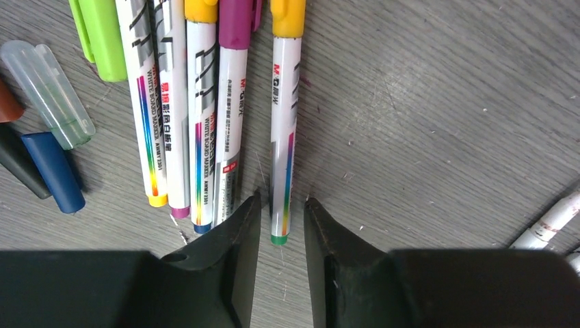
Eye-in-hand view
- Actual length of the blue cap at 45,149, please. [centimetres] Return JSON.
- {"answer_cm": 4.1}
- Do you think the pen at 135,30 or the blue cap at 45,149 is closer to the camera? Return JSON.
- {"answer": "pen"}
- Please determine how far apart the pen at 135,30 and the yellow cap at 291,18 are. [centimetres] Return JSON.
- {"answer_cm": 5.4}
